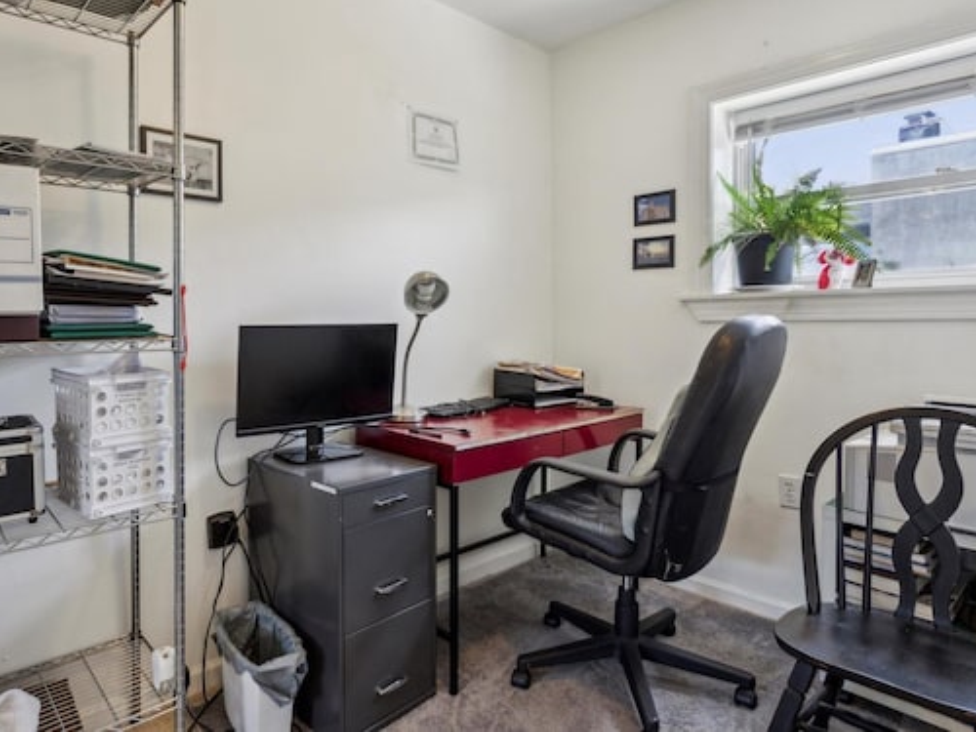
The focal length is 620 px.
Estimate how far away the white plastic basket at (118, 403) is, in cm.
143.7
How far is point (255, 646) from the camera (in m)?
1.772
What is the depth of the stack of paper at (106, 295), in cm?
137.3
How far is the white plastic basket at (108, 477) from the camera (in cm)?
143.5
